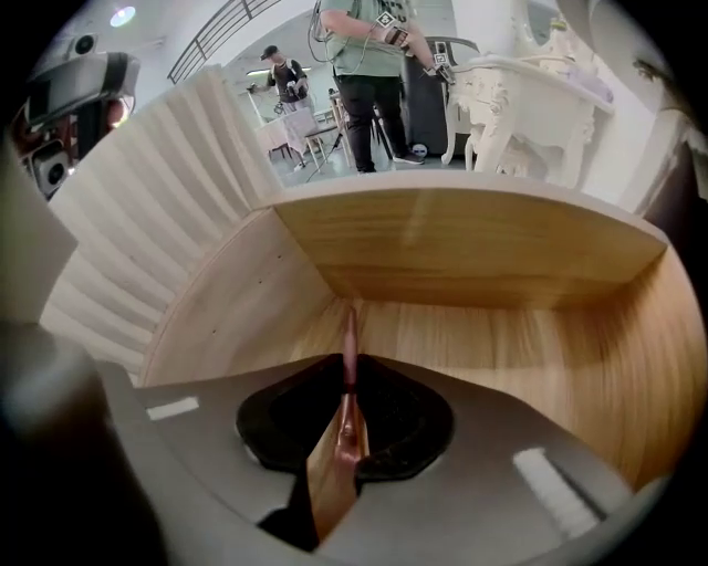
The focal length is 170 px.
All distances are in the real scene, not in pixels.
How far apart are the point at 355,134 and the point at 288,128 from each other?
1.04 m

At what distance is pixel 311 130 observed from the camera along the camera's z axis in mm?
1326

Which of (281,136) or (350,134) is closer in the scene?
(350,134)

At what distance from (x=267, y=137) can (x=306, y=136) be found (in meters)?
0.79

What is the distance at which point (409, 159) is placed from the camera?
4.170ft

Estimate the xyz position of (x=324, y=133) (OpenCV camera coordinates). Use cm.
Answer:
(-25.9, -129.9, 120.2)

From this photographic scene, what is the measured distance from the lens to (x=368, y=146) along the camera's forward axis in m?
1.10

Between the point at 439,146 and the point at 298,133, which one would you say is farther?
the point at 298,133

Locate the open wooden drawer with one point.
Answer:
(464,250)

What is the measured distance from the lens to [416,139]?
119.2 cm

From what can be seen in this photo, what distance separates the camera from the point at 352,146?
110.1 centimetres

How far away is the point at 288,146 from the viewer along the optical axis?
1.64 meters

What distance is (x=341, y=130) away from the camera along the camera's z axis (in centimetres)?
120.9

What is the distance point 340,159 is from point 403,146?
74.2cm

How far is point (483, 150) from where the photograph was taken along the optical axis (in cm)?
38.0

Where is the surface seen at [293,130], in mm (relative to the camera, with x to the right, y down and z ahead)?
(-680, -1672, 1463)

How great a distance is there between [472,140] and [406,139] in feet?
2.51
